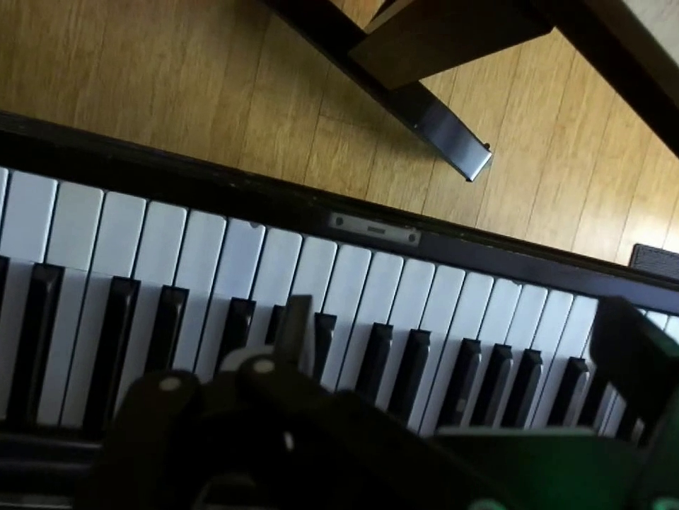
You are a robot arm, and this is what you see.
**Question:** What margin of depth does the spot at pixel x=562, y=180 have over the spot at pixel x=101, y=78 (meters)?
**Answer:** 0.270 meters

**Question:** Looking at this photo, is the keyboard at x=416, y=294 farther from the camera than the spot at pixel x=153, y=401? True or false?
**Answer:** true

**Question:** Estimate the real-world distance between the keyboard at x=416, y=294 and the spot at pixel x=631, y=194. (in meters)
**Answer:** 1.129 meters

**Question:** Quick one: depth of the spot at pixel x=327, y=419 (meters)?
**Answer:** 0.090 meters

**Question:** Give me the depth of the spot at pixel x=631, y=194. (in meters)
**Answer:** 1.251 meters

